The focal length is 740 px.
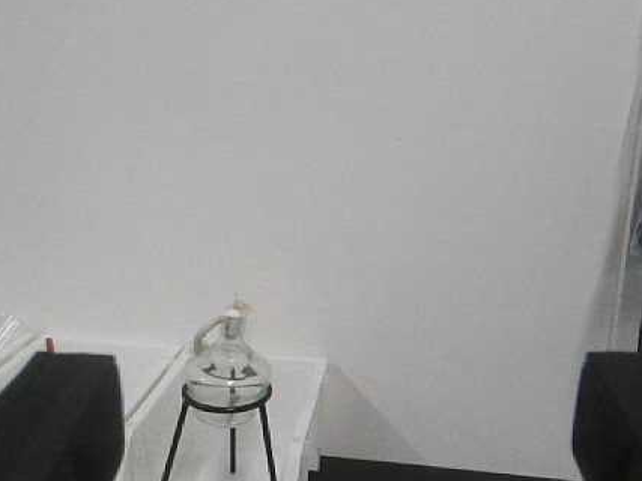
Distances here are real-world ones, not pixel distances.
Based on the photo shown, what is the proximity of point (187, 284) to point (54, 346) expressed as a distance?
162 mm

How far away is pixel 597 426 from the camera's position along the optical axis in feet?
0.349

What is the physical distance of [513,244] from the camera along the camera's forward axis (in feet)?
2.412

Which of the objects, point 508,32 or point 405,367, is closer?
point 508,32

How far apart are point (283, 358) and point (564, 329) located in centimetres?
29.1

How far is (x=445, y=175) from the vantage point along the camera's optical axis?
2.385 ft

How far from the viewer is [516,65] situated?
69.5cm

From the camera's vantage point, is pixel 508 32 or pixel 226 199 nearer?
pixel 508 32

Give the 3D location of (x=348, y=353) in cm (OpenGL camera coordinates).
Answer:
(2.8, -11.9, -78.5)

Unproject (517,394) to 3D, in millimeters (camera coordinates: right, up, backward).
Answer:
(204, -160, -772)

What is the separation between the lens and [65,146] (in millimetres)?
766

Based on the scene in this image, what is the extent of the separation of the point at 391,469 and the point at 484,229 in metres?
0.272

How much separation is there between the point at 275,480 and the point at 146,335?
0.234m

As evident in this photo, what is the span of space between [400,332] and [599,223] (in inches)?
8.95

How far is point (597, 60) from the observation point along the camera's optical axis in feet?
2.245

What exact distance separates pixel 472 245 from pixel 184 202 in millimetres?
297

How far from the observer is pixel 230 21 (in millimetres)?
717

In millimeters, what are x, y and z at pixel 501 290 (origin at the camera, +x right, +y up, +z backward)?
(182, -51, -748)

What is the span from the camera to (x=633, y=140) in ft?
2.286

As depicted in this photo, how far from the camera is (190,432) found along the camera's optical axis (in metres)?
0.726

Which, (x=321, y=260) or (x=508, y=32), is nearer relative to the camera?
(x=508, y=32)
